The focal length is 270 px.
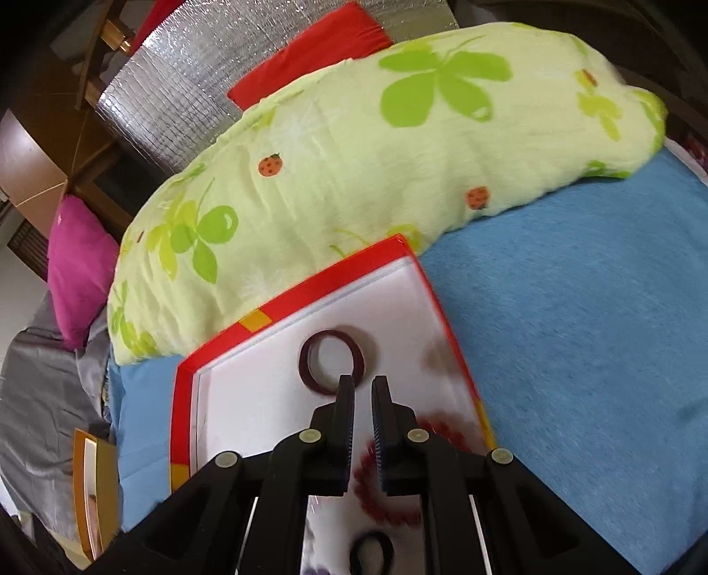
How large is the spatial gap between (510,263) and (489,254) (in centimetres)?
1.6

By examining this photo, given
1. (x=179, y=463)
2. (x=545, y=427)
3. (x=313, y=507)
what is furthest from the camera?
(x=179, y=463)

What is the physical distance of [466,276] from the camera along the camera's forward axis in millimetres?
170

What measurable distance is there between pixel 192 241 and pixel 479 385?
0.795ft

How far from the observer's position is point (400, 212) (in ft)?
0.553

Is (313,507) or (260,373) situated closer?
(313,507)

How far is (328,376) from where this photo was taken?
0.177 meters

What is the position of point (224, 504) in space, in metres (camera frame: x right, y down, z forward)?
(-0.033, 0.047, 0.048)

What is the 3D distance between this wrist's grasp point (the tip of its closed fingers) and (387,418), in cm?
4.0

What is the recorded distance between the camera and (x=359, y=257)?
0.182m

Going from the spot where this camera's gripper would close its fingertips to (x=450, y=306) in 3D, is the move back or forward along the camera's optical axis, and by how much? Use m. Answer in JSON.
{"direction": "forward", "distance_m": 0.037}

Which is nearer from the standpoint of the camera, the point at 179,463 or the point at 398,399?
the point at 398,399

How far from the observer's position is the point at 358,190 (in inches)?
6.33

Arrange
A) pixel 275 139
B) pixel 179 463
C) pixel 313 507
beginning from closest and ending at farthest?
1. pixel 313 507
2. pixel 275 139
3. pixel 179 463

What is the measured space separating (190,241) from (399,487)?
0.235 meters

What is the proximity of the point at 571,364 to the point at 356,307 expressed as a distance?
0.146m

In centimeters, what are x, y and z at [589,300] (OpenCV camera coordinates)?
(14.0, -0.7, 12.1)

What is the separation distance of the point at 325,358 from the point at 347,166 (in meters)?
0.128

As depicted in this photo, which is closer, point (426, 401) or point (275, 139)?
point (426, 401)

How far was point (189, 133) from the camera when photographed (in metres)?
0.565

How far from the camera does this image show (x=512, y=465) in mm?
61

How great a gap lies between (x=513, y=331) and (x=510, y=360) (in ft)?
0.059

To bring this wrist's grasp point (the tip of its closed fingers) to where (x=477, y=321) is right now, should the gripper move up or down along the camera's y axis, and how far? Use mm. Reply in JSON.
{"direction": "up", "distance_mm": 31}

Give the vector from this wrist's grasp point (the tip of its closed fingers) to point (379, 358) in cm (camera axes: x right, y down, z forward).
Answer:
(1.2, -0.8, 3.7)

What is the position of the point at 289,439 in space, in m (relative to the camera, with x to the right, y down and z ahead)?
(-0.021, 0.039, 0.075)

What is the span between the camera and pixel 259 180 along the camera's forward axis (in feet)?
0.558

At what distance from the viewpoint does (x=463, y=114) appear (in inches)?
4.78
